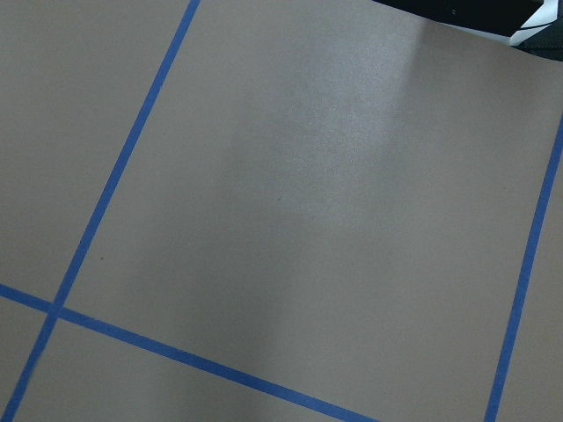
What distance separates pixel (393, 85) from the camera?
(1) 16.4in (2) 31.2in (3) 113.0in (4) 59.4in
(1) 16.4in
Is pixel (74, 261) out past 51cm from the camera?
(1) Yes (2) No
(2) No
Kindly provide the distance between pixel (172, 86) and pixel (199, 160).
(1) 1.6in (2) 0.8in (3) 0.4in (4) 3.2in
(4) 3.2in
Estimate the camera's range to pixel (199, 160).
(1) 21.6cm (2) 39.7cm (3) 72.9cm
(2) 39.7cm
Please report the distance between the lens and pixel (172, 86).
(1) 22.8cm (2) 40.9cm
(2) 40.9cm
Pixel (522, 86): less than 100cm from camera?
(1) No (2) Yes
(2) Yes
